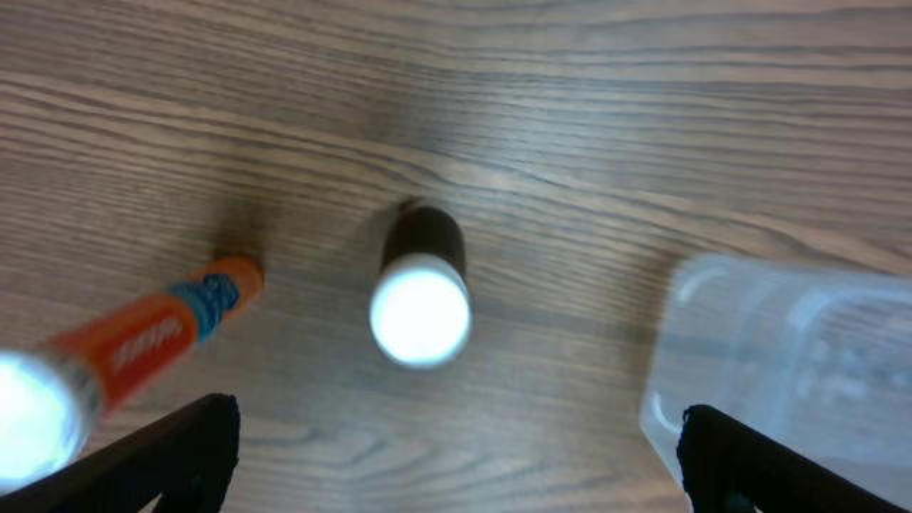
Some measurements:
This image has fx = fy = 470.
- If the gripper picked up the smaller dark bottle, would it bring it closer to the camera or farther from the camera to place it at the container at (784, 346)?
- Farther.
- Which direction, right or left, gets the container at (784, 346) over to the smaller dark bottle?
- Left.
